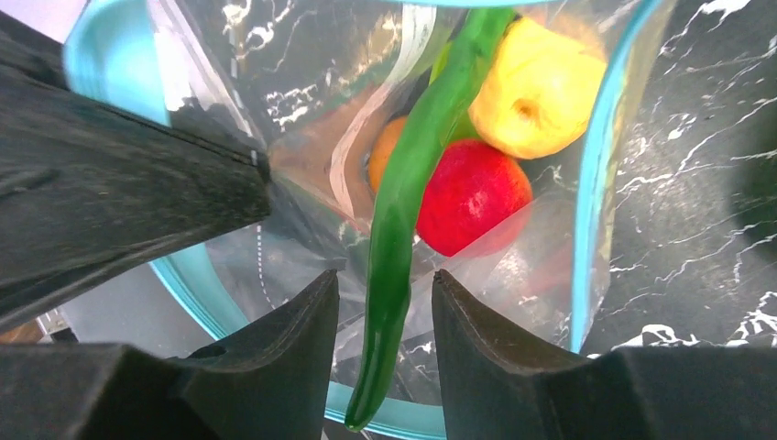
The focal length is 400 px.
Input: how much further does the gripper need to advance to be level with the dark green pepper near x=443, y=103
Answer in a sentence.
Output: The axial distance from the jaws to the dark green pepper near x=443, y=103 is 5.2cm.
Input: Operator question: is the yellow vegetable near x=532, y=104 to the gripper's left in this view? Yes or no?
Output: No.
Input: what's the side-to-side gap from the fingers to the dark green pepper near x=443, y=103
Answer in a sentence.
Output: The left/right displacement of the dark green pepper near x=443, y=103 relative to the tool tip is 2.4cm right.
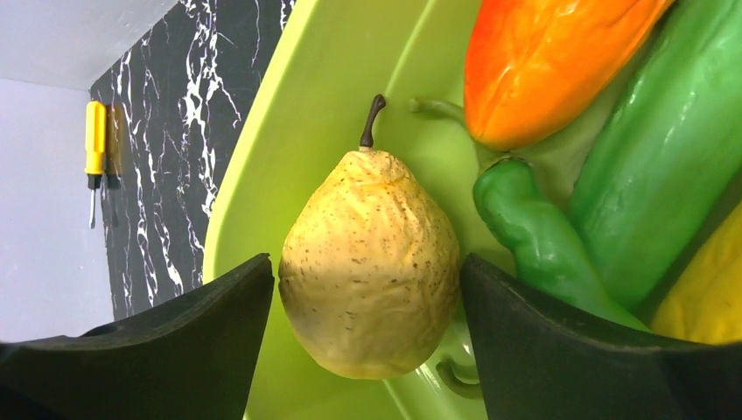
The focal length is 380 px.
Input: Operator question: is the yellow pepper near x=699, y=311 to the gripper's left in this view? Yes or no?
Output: No.
